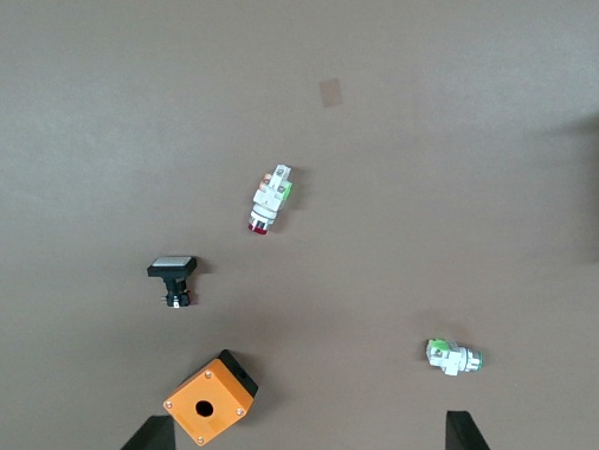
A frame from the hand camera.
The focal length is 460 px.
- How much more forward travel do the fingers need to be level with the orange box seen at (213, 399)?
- About 36.3 centimetres, forward only.
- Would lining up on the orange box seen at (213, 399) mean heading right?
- No.
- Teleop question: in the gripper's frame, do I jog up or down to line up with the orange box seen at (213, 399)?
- Go down.
